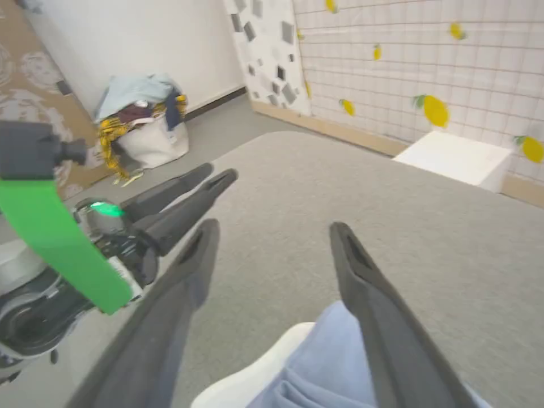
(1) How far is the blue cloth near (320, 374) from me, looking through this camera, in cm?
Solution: about 20.9 cm
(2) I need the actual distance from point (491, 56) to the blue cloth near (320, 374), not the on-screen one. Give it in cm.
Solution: about 86.7 cm
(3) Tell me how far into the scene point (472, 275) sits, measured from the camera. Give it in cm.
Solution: about 23.9 cm
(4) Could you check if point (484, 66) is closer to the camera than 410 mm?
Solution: nope
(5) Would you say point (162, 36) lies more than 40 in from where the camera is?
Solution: yep
